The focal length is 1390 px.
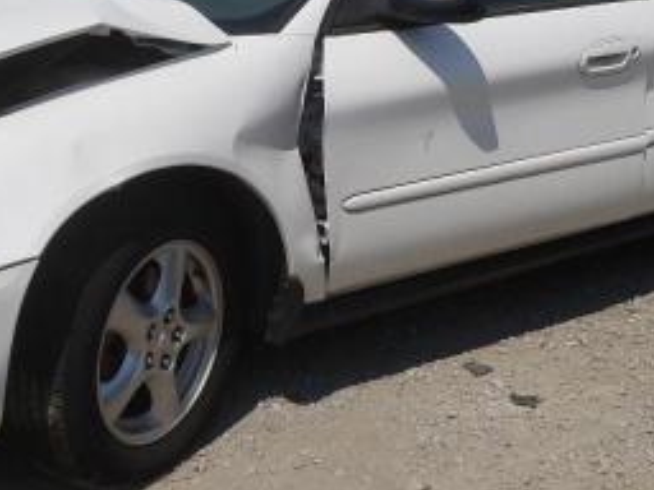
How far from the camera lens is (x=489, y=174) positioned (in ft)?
12.7

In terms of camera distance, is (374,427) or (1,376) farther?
(374,427)

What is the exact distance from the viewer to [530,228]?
407 centimetres

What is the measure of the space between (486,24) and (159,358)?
51.6 inches

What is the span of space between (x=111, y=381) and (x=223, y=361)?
353 mm

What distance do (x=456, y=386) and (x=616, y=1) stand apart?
1.24 m

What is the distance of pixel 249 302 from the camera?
3563 mm

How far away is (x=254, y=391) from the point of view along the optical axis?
3.95 meters

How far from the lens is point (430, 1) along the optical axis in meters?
3.51

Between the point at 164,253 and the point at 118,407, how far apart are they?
1.24 ft

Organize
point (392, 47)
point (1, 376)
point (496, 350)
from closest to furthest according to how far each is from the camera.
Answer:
1. point (1, 376)
2. point (392, 47)
3. point (496, 350)

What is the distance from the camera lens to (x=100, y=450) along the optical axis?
3.25 m

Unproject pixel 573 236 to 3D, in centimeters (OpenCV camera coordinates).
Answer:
(75, -3, 429)

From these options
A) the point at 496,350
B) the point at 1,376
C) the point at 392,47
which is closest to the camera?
the point at 1,376

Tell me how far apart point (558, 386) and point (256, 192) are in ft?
3.95

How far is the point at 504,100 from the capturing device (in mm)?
3847

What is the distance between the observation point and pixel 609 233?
4402 millimetres

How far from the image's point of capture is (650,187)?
172 inches

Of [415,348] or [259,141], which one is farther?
[415,348]

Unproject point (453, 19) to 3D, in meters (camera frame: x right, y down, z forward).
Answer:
(0.32, -0.58, 3.57)

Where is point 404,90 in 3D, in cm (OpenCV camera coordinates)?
(20, -40, 362)

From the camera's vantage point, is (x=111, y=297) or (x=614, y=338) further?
(x=614, y=338)

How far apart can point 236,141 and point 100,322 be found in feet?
1.78
